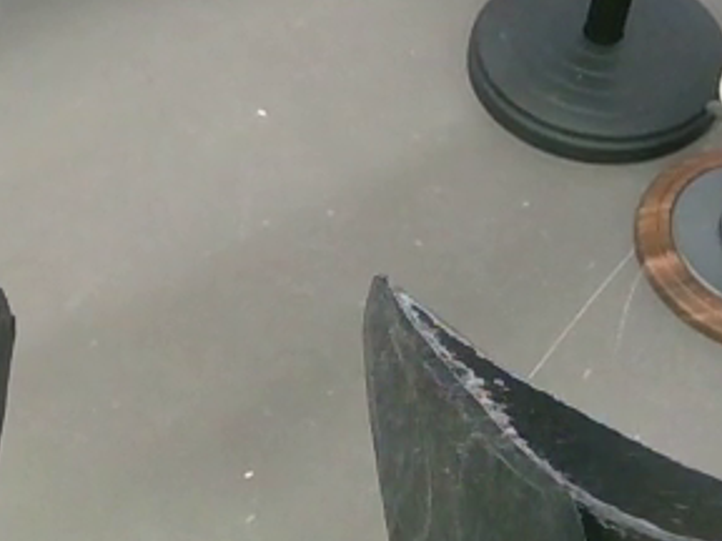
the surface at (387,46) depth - 18.4 in.
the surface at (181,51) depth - 18.3 in.
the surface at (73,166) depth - 16.9 in.
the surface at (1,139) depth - 17.2 in.
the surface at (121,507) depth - 13.8 in.
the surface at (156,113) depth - 17.5 in.
